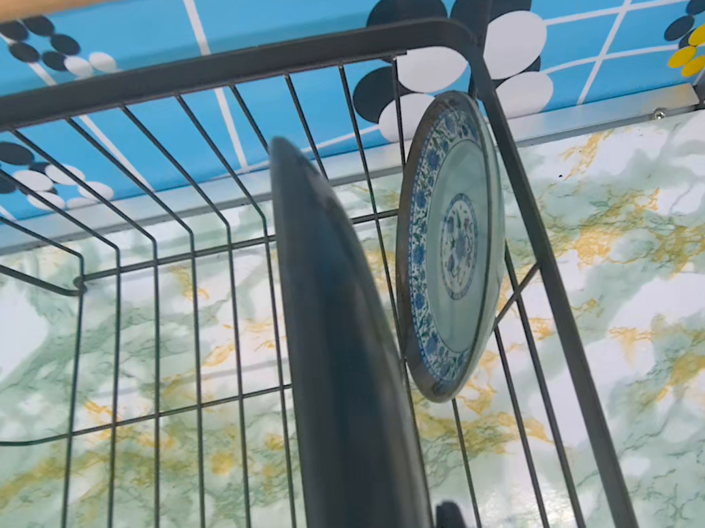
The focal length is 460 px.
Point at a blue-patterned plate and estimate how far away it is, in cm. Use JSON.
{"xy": [453, 213], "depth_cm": 25.2}
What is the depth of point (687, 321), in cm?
31.3
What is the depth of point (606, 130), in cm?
37.7
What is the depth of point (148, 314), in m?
0.33
